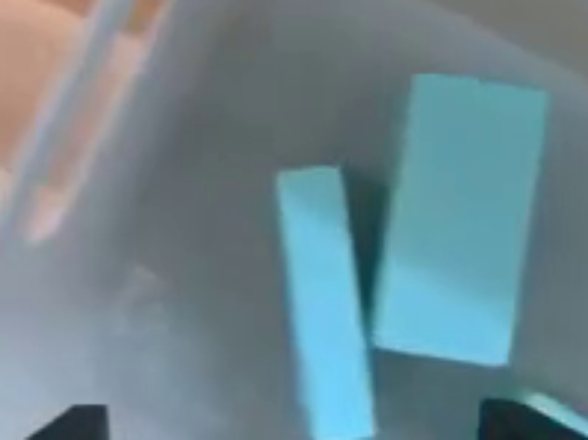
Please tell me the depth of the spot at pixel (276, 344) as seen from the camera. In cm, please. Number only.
24.4
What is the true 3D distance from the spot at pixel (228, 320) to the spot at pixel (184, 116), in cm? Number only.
5.3
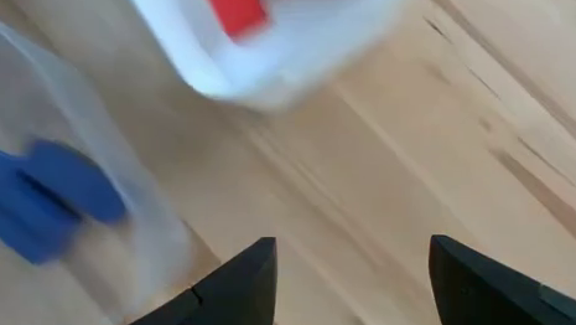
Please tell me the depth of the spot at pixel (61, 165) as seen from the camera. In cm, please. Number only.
28.1
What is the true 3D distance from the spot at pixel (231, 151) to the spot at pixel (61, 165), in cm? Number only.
11.3
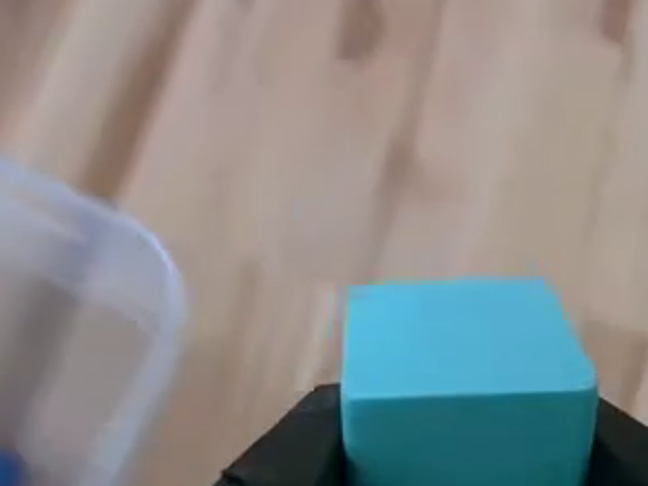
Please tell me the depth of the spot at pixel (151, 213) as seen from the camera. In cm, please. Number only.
27.2
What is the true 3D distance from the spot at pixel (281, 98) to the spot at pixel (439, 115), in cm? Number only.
6.4
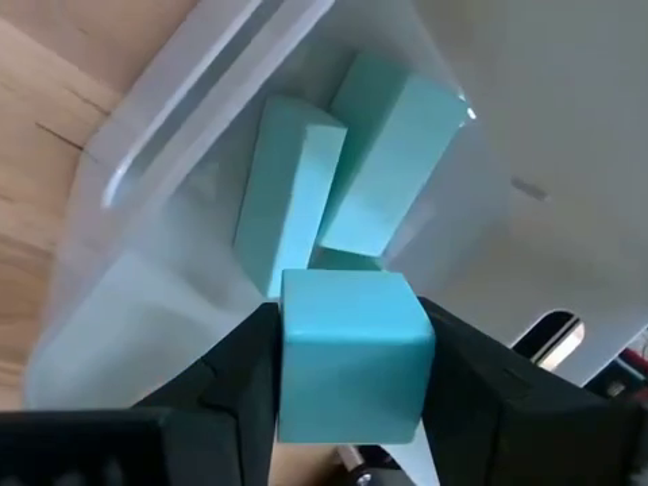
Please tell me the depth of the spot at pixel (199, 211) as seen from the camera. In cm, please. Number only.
15.8
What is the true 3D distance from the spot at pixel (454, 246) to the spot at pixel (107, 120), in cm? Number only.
17.8
